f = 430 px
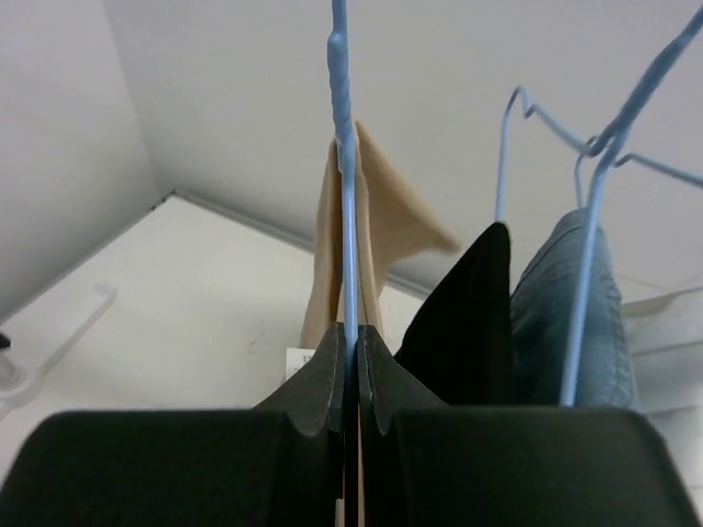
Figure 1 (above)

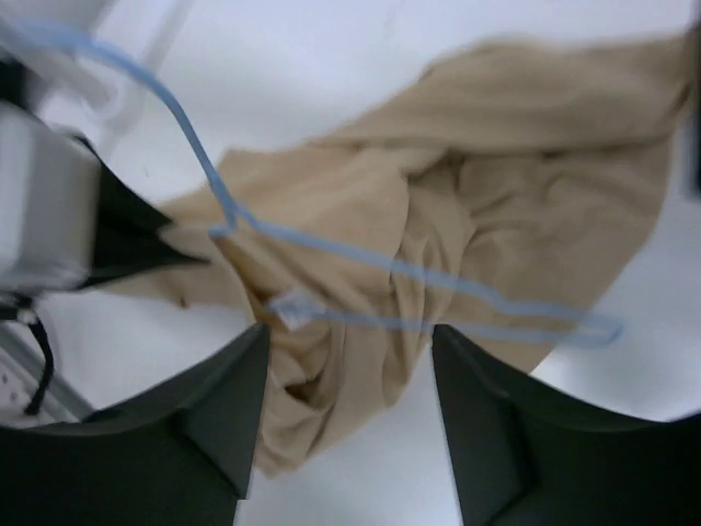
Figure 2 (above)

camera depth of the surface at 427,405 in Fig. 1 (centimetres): 7.8
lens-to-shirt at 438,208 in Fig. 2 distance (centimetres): 33.5
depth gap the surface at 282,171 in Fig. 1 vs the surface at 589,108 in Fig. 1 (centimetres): 28.9
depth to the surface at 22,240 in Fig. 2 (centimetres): 14.1
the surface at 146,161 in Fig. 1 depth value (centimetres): 96.2
